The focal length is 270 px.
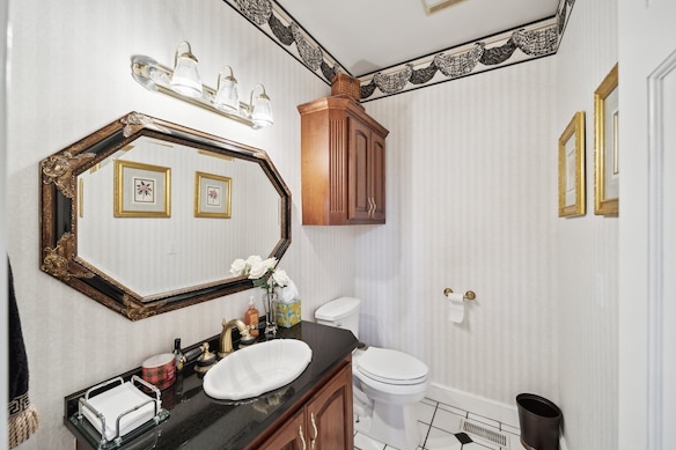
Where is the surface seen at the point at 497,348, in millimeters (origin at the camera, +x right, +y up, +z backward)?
(1174, -907, -1927)

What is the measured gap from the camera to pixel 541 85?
1789 mm

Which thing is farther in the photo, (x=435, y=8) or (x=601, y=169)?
(x=435, y=8)

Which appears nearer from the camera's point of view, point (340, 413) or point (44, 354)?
point (44, 354)

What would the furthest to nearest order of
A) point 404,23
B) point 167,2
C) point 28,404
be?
point 404,23 → point 167,2 → point 28,404

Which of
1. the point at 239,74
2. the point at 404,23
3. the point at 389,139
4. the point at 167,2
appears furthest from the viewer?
the point at 389,139

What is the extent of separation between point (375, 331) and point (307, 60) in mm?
2259

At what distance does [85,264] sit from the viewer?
0.96 meters

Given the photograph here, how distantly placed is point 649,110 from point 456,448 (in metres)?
1.99

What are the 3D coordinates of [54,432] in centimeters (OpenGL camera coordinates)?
(-89, -66, -89)

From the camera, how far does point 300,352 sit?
131 centimetres

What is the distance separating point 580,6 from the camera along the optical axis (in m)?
1.24

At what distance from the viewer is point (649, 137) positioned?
1.67ft

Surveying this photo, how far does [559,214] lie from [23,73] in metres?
2.45

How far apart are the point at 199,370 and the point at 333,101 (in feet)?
5.45

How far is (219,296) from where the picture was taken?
137 cm

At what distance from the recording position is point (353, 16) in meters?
1.80

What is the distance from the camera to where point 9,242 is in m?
0.82

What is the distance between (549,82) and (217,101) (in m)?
2.06

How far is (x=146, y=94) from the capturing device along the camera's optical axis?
1130 mm

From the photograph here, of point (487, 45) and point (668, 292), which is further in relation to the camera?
point (487, 45)

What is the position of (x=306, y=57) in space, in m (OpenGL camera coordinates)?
(-0.22, 1.20, -1.97)

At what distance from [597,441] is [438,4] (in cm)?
237
